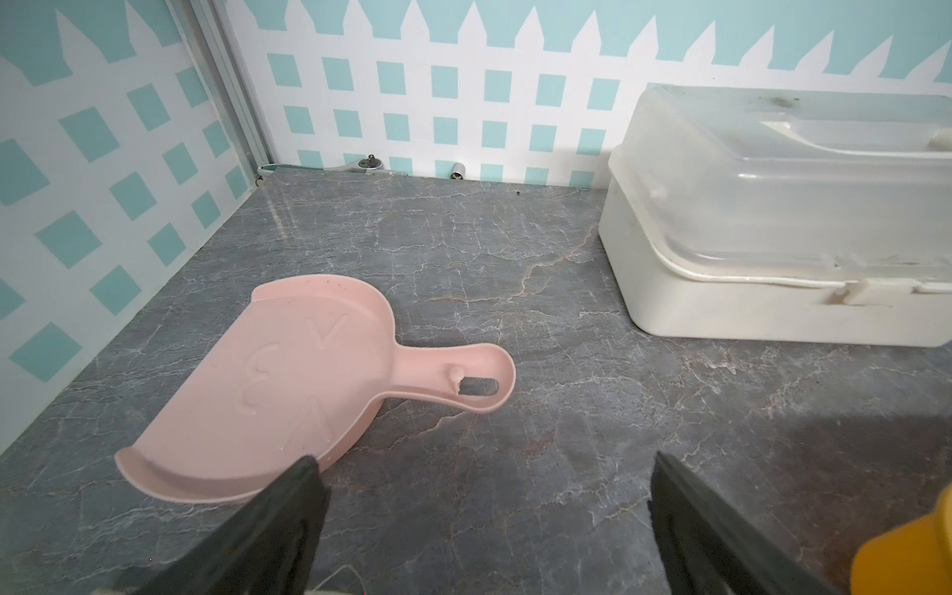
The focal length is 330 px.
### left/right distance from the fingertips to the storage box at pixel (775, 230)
Right: 0.166 m

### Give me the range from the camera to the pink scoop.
About 0.203 m

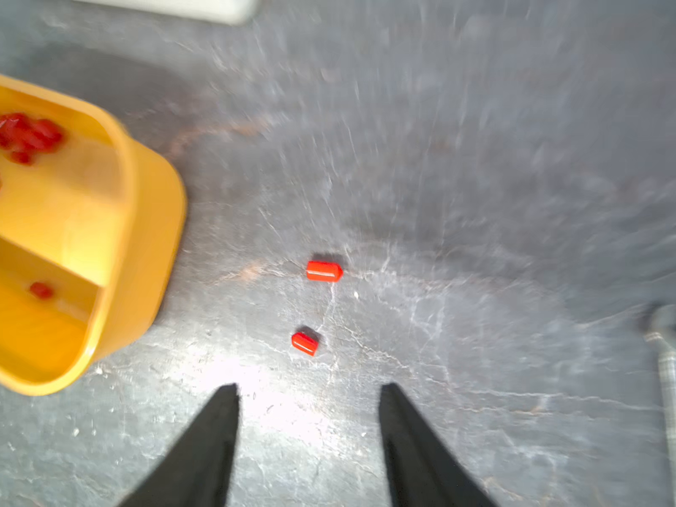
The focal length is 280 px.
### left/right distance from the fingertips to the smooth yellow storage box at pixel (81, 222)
Left: 0.194 m

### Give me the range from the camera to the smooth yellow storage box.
About 0.240 m

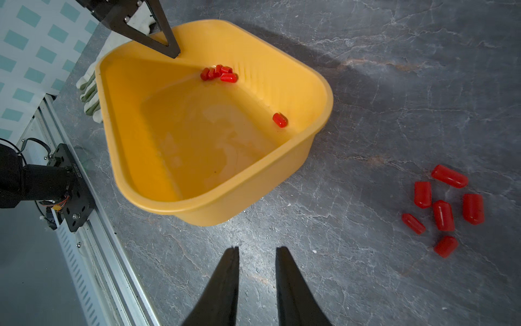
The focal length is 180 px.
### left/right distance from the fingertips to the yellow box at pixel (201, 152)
Left: 0.069 m

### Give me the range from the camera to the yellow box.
About 0.222 m

